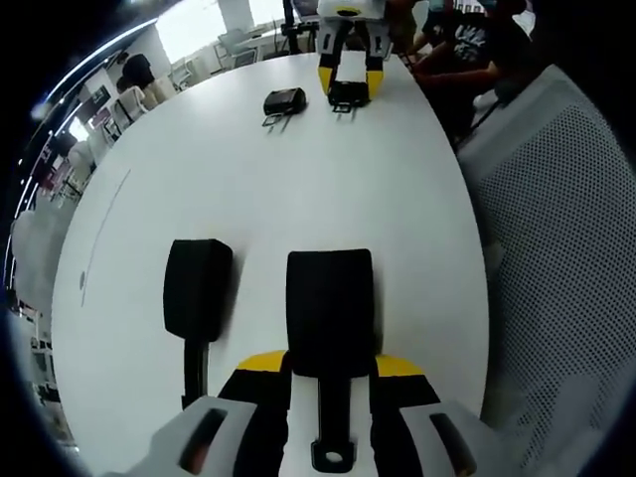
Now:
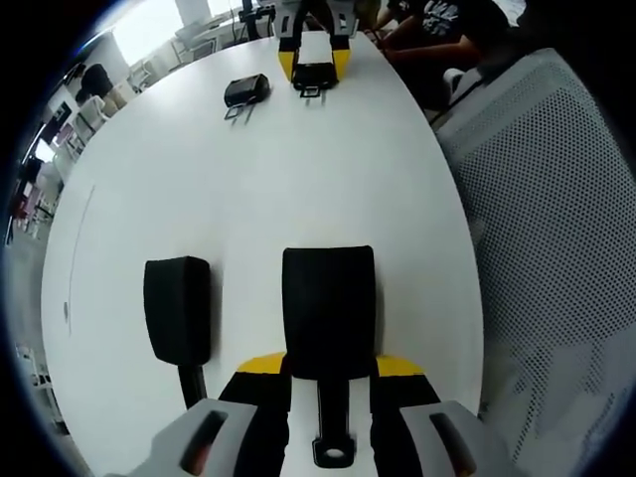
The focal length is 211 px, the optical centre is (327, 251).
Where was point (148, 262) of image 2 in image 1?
[175, 241]
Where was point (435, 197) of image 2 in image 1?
[450, 213]
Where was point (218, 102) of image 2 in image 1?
[255, 110]
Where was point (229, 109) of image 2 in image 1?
[267, 117]
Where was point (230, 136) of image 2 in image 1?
[264, 142]
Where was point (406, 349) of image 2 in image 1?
[409, 354]
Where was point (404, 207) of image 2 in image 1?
[420, 219]
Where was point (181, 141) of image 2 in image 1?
[219, 141]
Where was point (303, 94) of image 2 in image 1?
[335, 110]
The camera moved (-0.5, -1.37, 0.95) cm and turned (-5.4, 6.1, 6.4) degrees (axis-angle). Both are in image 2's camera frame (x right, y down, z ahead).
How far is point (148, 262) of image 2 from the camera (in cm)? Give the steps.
Same point in image 1: (175, 241)
Lens distortion: too large to triangulate
Estimated depth ≈ 10.9 cm
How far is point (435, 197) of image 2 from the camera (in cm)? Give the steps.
Same point in image 1: (450, 213)
Lens distortion: too large to triangulate
Estimated depth ≈ 14.9 cm
